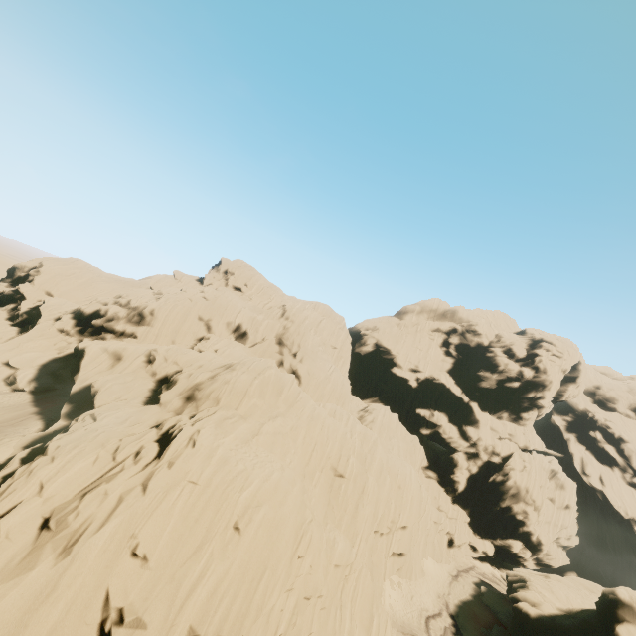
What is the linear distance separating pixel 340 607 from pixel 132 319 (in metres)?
35.3

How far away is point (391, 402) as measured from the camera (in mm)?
59219

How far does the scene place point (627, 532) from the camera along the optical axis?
167 ft

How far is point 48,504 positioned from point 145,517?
483 centimetres

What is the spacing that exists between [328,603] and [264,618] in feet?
26.8

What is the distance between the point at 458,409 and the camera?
54938mm

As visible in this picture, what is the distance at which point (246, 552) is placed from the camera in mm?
14359

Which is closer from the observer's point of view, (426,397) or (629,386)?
(426,397)

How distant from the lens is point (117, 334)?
1513 inches

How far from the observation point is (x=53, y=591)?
1142 centimetres

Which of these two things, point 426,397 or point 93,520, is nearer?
point 93,520

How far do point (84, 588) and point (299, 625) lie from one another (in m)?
12.2

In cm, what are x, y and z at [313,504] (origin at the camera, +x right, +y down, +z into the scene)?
(-33, 1366, 2331)

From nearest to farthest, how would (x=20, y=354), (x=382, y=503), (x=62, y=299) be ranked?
(x=382, y=503) → (x=20, y=354) → (x=62, y=299)

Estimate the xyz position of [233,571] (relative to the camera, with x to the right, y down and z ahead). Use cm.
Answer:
(-365, 1091, 1366)

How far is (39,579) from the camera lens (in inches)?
444

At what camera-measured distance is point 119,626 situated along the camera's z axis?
11711mm

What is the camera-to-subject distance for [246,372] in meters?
25.0

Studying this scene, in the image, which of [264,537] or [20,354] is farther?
[20,354]

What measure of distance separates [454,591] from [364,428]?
20864mm

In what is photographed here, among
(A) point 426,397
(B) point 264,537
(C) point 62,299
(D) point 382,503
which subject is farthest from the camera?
(A) point 426,397

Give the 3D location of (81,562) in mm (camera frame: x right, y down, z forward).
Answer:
(-8912, 9250, 12008)

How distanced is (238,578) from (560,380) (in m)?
61.6
